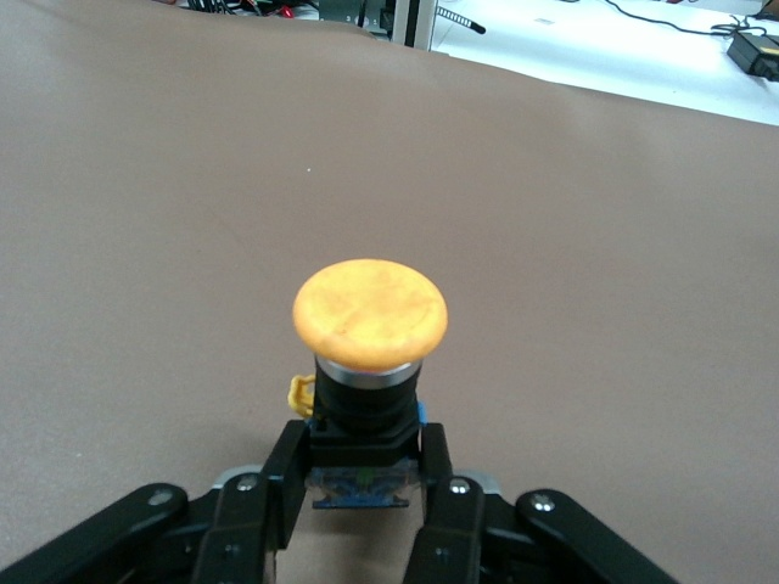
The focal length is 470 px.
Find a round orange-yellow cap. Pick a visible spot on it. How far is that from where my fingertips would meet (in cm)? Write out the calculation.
Where the fingertips would meet: pixel (363, 475), depth ≈ 16.4 cm
Round orange-yellow cap: pixel (369, 315), depth ≈ 11.2 cm
Forward = object depth - fingertip depth = 11.2 - 16.4 = -5.2 cm
Right of the fingertips ≈ 0.5 cm
Down from the fingertips ≈ -5.8 cm
Distance = sqrt(forward^2 + right^2 + down^2) = sqrt((-5.2)^2 + 0.5^2 + (-5.8)^2) = 7.8 cm
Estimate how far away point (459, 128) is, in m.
0.41
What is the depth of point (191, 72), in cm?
43.7
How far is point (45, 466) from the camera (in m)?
0.17
